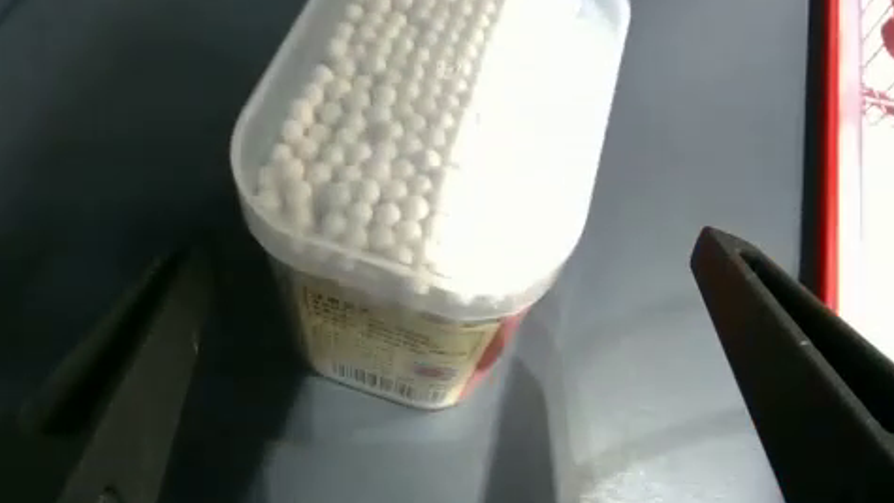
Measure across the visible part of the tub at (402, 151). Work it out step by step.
Real size ≈ 6.5 cm
Edges: (242, 111), (591, 198)
Size in pixels = √((591 − 242)² + (198 − 111)²) = 360 px
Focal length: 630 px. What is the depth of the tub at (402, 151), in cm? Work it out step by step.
Distance from the camera = focal length × real size / size in pixels = 630 × 6.5 / 360 = 11.4 cm
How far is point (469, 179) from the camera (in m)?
0.111
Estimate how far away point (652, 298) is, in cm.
19.3
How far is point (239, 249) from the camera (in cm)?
19.3
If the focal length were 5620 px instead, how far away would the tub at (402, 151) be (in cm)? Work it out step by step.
Distance from the camera = focal length × real size / size in pixels = 5620 × 6.5 / 360 = 101.5 cm
